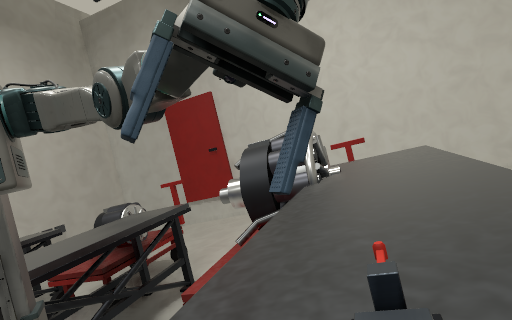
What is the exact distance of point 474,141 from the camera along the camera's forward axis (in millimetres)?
5451

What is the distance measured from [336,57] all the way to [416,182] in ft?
16.60

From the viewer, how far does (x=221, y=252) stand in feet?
14.52

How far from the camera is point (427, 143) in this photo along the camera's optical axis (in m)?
5.67

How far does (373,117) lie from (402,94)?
2.017 ft

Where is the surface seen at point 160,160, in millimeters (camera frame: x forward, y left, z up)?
(7427, 2187, -11)

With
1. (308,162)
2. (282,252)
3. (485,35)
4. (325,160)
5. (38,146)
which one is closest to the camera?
(282,252)

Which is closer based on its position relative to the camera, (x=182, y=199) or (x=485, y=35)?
(x=485, y=35)

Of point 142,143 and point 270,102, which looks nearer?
point 270,102

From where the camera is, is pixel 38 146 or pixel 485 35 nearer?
pixel 485 35

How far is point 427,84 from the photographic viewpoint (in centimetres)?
558.9

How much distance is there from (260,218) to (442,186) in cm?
132.5

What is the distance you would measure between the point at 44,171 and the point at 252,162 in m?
5.42

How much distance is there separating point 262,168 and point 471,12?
5.17m

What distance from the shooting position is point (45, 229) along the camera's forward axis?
5886mm

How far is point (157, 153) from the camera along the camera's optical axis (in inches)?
292.68

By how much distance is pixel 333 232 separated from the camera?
99.9 centimetres

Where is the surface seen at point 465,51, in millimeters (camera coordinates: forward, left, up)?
(5369, -3468, 1796)

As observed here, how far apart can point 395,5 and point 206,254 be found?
17.010 ft

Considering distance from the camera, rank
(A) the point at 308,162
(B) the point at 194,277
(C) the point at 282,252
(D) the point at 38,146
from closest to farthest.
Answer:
(C) the point at 282,252 → (A) the point at 308,162 → (B) the point at 194,277 → (D) the point at 38,146

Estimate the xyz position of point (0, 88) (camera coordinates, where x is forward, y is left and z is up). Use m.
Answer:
(0.795, 0.626, 0.175)

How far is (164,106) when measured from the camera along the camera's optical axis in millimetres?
508

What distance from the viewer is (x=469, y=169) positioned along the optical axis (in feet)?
4.70
